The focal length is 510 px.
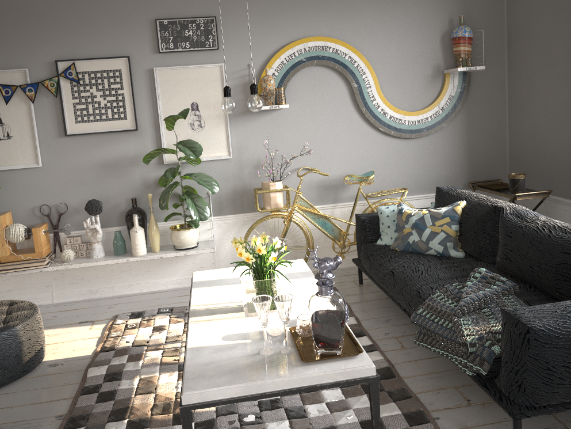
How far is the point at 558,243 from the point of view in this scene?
8.39 feet

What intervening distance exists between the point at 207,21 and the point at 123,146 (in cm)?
126

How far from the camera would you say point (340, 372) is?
6.29ft

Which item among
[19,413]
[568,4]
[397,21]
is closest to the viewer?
[19,413]

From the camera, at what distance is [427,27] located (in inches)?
175

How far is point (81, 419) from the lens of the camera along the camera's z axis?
2.61 metres

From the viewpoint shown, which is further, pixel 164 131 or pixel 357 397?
pixel 164 131

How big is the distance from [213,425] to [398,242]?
1.86m

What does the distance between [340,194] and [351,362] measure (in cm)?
276

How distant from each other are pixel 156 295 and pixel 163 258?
0.32m

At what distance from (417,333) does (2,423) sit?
221 cm

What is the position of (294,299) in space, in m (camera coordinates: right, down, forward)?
(0.05, 0.43, 2.63)

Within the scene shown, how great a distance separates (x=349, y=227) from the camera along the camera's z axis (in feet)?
14.6

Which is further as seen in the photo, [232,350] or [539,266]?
[539,266]

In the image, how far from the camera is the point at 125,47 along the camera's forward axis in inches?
161

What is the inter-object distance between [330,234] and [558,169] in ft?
6.35

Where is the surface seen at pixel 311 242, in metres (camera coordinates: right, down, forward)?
(0.23, 0.24, 4.46)

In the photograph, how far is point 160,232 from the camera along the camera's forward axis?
4.42m

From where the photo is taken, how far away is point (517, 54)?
14.5 feet

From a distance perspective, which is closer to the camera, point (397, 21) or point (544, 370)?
point (544, 370)

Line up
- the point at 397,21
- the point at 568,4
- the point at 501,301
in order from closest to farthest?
1. the point at 501,301
2. the point at 568,4
3. the point at 397,21

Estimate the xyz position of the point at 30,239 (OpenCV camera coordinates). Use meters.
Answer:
(-2.12, 0.21, 4.26)

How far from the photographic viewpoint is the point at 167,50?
162 inches
